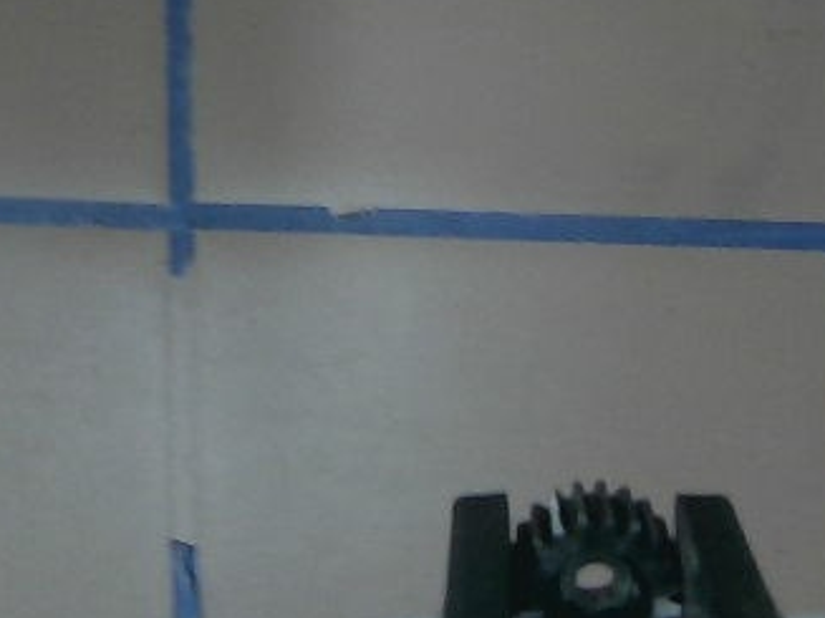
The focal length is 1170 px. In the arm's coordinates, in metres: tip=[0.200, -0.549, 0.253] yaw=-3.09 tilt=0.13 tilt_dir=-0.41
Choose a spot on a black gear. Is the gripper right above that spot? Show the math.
Black gear: at (596, 561)
Going straight down, the gripper lands at: (593, 576)
Offset right in the image ≈ 0.001 m
Offset up in the image ≈ 0.007 m
Image right, in the arm's axes = (cos(yaw), sin(yaw)) = (cos(-3.09), sin(-3.09)) = (-0.999, -0.052)
Image up, in the arm's axes = (-sin(yaw), cos(yaw)) = (0.052, -0.999)
Move = offset right * image right + offset up * image up = 0.001 * (-0.999, -0.052) + 0.007 * (0.052, -0.999) = (-0.001, -0.007) m
New position = tip + move = (0.200, -0.549) + (-0.001, -0.007) = (0.199, -0.556) m
Length of the move = sqrt((-0.001)^2 + (-0.007)^2) = 0.007 m
Lined up (within 0.02 m)? 0.007 < 0.02, so yes
